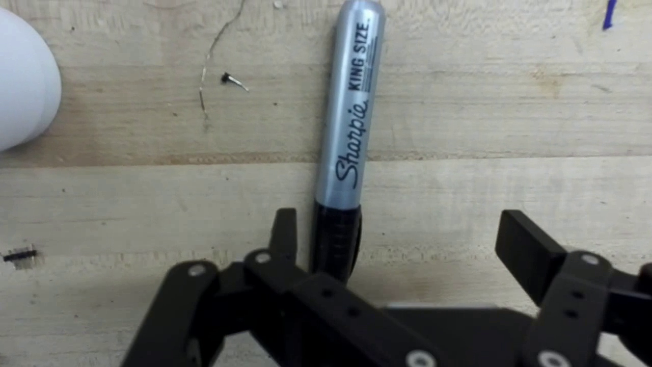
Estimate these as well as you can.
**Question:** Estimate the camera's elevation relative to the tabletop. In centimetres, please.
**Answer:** 18.4 cm

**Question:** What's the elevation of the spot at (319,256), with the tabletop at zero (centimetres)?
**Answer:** 1.8 cm

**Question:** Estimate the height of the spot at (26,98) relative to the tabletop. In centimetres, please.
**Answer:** 2.3 cm

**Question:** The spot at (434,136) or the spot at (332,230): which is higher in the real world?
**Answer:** the spot at (332,230)

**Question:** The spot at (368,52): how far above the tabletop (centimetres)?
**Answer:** 2.0 cm

